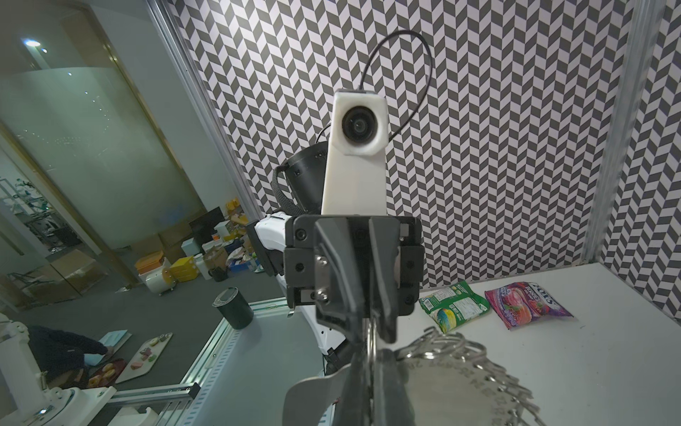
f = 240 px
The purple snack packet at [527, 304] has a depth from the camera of 626 millimeters.
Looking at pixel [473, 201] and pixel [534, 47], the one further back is pixel [473, 201].
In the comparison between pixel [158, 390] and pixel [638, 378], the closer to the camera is pixel [638, 378].
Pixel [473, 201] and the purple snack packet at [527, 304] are 285 millimeters apart.
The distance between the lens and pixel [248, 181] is 651 millimeters.
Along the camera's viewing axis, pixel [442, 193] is 650 millimeters out.
